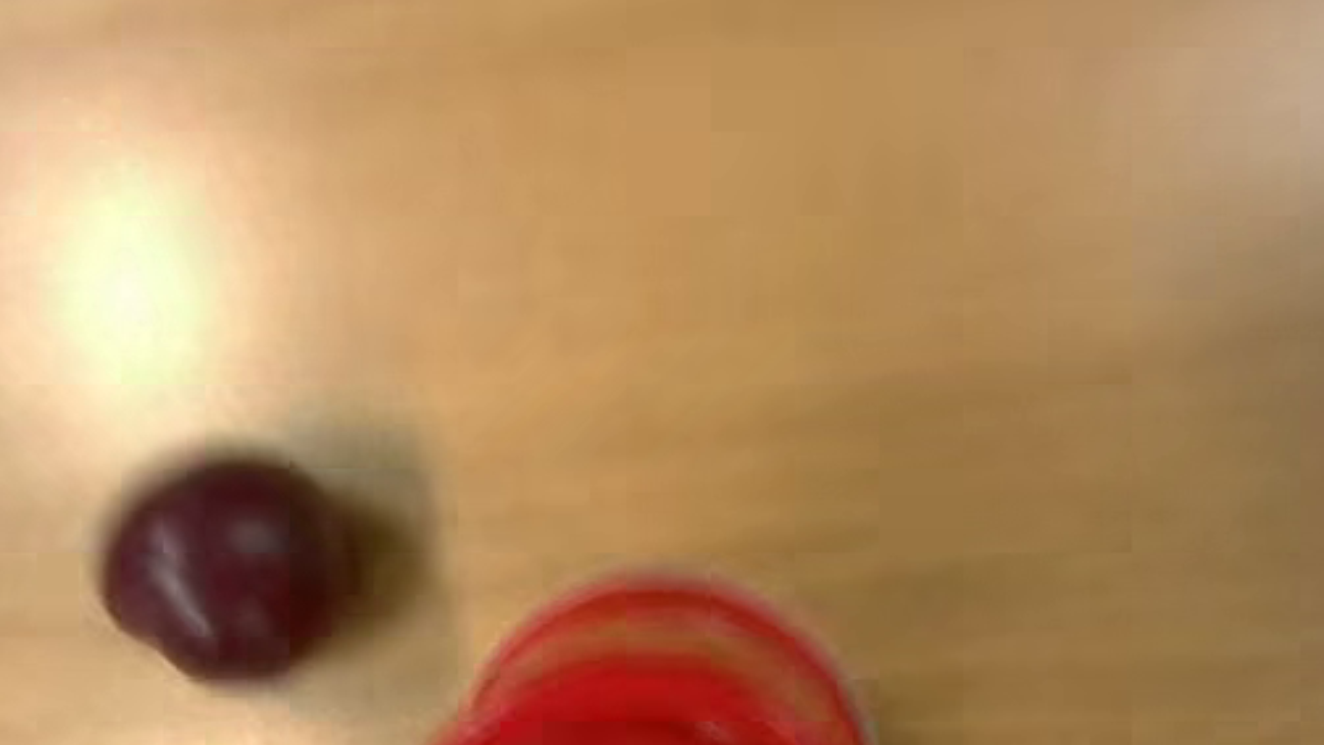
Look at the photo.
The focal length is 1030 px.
If we cropped this photo down to only its right half, would the ball @ (225, 564) still be in it?
no
Which half of the photo should I crop off to remove the ball @ (225, 564), right or left?
left
